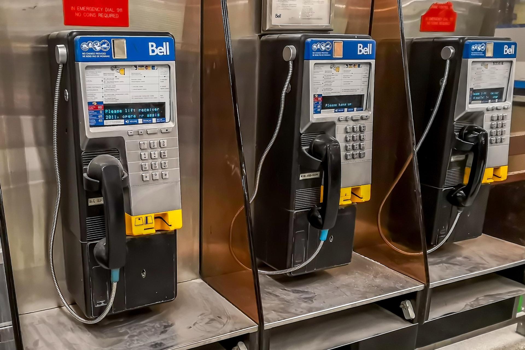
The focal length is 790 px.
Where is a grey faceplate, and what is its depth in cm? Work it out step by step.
Pixel: (147, 133)
Edges: (96, 62), (172, 209)
Apparent size = √((172 - 96)² + (209 - 62)²) = 165 px
Actual size ≈ 32.0 cm
Depth = focal length · actual size / apparent size = 790 · 32.0 / 165 = 153.2 cm
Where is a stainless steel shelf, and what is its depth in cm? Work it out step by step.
Pixel: (330, 290)
Edges: (262, 303), (420, 282)
Apparent size = √((420 - 262)² + (303 - 282)²) = 159 px
Actual size ≈ 36.3 cm
Depth = focal length · actual size / apparent size = 790 · 36.3 / 159 = 180.4 cm
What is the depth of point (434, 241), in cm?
200.2
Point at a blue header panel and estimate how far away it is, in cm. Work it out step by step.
Pixel: (131, 48)
Edges: (74, 48), (174, 48)
Apparent size = 174 - 74 = 100 px
Actual size ≈ 18.7 cm
Depth = focal length · actual size / apparent size = 790 · 18.7 / 100 = 147.7 cm
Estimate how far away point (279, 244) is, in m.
1.776
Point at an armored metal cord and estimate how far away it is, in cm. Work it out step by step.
Pixel: (57, 213)
Edges: (59, 66), (84, 322)
Apparent size = √((84 - 59)² + (322 - 66)²) = 257 px
Actual size ≈ 50.0 cm
Depth = focal length · actual size / apparent size = 790 · 50.0 / 257 = 153.7 cm
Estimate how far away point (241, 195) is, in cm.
163.1
